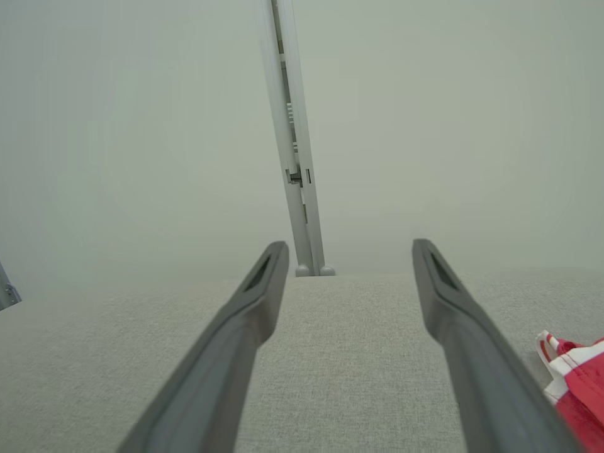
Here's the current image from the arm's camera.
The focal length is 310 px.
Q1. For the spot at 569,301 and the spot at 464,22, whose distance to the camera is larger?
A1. the spot at 464,22

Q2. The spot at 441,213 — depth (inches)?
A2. 28.7 inches

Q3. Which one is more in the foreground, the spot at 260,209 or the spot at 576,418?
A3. the spot at 576,418

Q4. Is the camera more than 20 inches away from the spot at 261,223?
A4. yes

